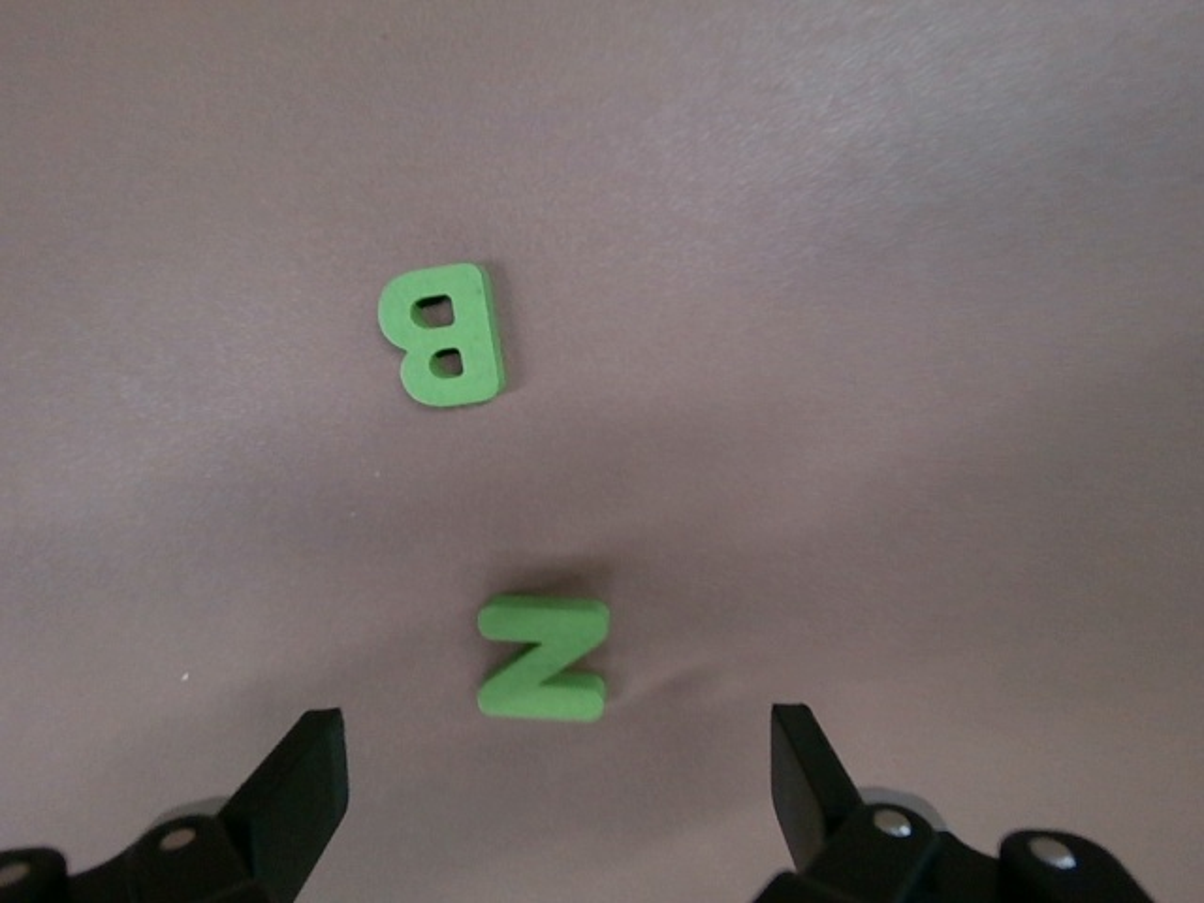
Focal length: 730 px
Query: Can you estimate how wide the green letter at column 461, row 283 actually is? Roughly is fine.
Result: 0.02 m, roughly.
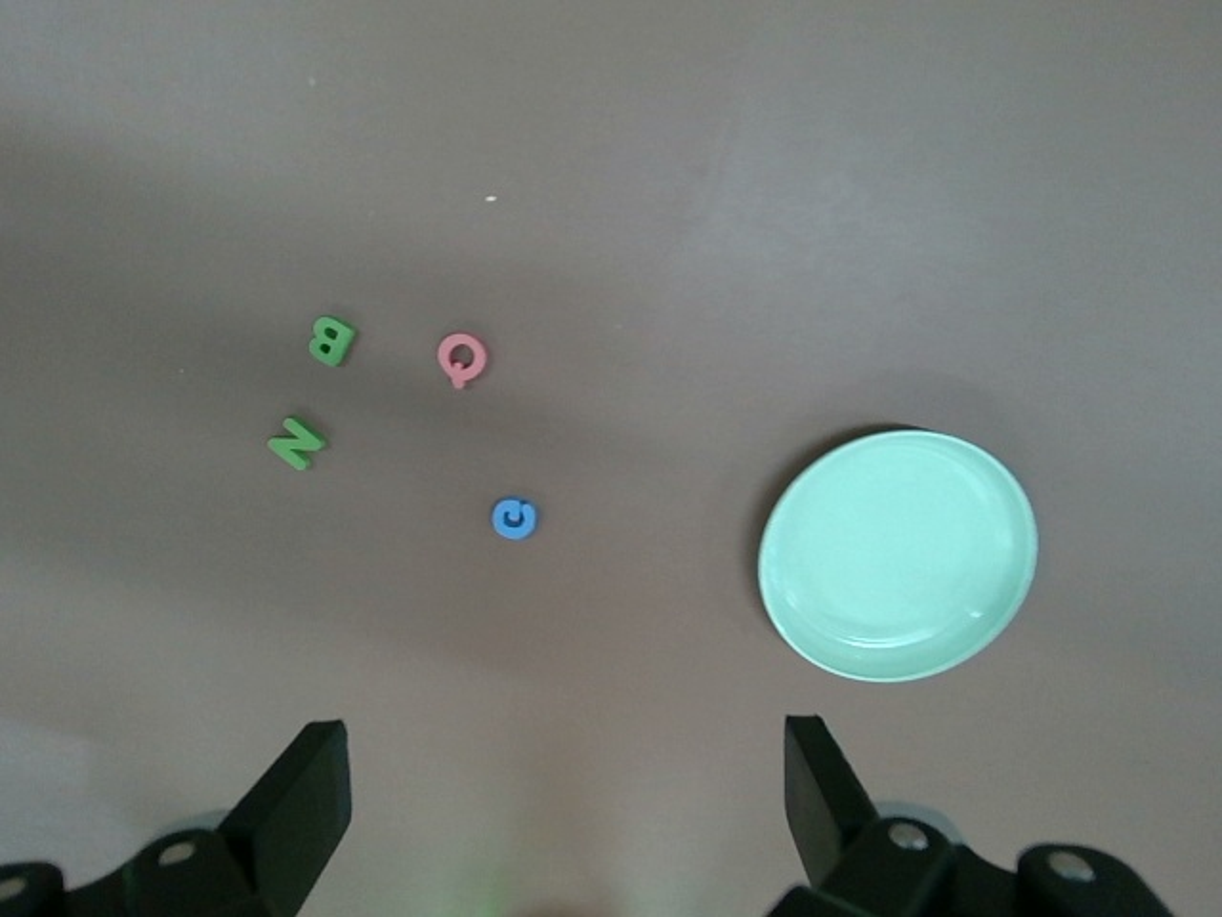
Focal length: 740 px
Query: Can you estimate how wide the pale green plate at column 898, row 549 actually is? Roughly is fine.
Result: 0.20 m, roughly.
